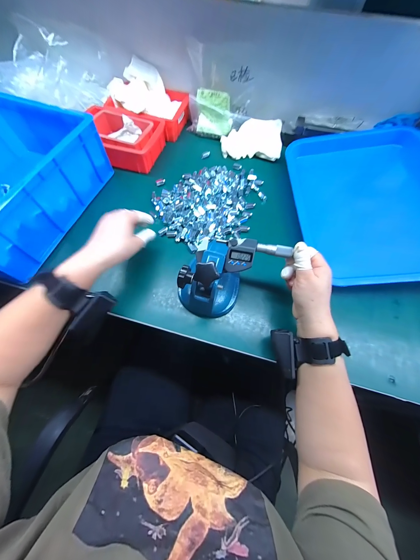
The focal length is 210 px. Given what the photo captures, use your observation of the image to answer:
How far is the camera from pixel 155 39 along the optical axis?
0.494 m

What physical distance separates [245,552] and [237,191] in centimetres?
56.2

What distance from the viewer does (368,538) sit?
0.210 metres

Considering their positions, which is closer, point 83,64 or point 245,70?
point 245,70

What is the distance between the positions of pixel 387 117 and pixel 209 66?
1.442 ft

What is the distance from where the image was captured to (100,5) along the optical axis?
46.9 cm

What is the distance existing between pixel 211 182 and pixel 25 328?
1.434ft

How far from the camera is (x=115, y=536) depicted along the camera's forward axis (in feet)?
0.681

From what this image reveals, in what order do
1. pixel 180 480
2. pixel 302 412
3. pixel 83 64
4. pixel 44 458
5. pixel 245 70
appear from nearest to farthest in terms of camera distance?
pixel 180 480 < pixel 302 412 < pixel 44 458 < pixel 245 70 < pixel 83 64

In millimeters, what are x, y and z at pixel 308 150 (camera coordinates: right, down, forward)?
(241, -319, 519)

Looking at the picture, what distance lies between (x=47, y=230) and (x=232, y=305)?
0.383m

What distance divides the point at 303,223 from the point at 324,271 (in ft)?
0.565

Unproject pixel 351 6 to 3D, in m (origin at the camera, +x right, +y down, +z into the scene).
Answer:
(0.267, -0.514, 0.396)

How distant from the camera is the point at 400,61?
43.2 centimetres

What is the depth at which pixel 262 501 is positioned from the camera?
0.829 ft

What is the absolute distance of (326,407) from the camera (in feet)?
0.945

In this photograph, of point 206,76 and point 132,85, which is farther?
point 132,85

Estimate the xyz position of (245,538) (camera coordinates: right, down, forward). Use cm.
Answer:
(3.7, 27.4, 22.3)

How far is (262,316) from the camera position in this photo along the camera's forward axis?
0.382 m

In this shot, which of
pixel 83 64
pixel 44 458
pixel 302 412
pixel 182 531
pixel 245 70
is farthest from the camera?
pixel 83 64

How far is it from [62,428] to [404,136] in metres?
0.975

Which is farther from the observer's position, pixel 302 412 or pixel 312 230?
pixel 312 230

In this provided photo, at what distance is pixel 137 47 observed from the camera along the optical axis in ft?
1.682
